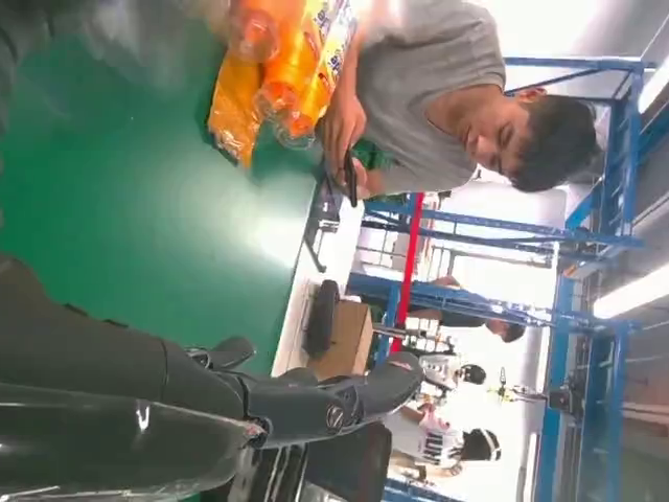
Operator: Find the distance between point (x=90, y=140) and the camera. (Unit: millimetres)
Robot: 345
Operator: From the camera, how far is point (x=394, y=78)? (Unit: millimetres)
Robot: 979
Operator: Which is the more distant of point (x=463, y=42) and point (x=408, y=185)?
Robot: point (x=408, y=185)
